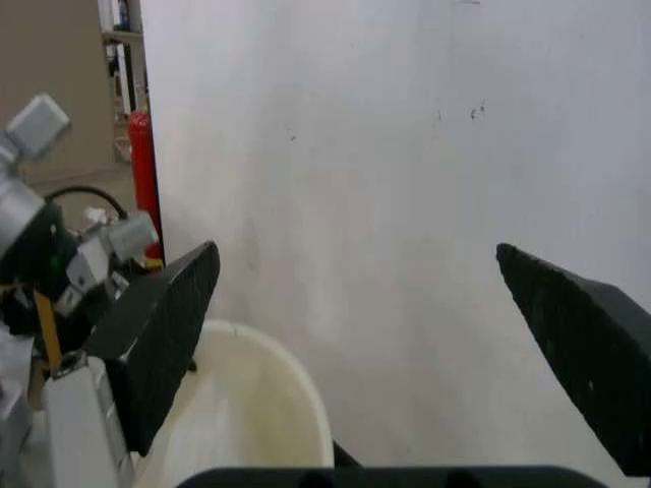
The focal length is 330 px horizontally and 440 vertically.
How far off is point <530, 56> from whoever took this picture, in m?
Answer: 0.31 meters or so.
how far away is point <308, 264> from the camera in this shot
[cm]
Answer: That's 57 centimeters.
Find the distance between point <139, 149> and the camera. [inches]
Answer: The depth is 36 inches.
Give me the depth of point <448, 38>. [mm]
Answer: Its depth is about 359 millimeters.
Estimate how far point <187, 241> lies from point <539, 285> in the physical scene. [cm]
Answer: I get 87 centimeters.
